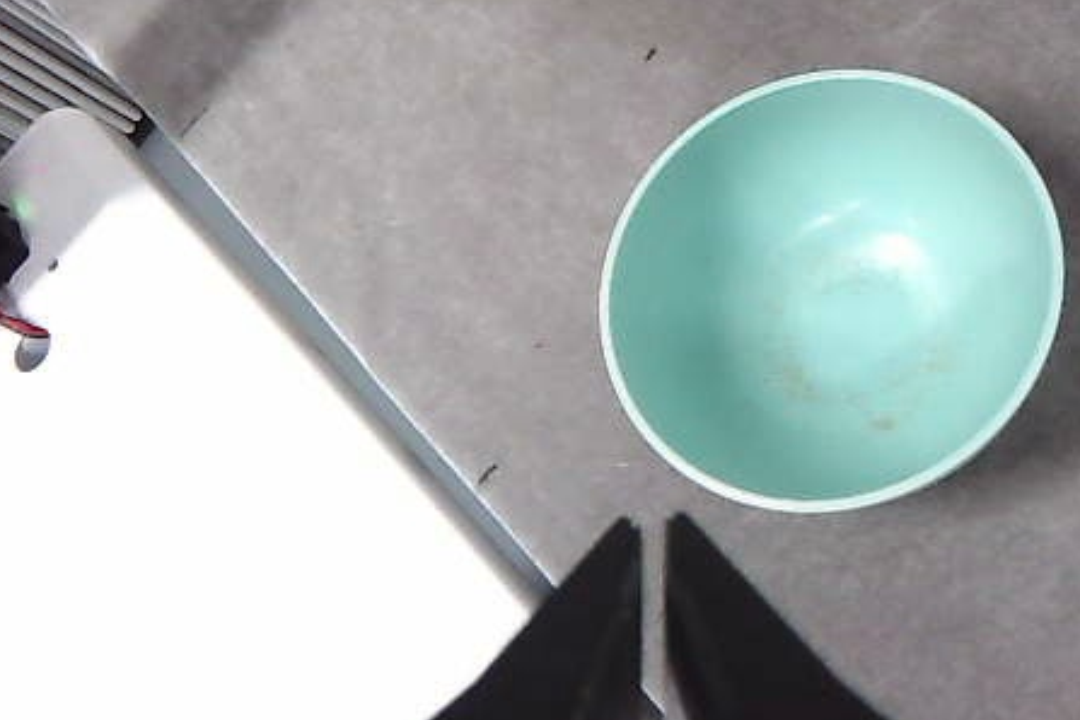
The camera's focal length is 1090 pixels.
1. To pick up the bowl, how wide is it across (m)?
0.121 m
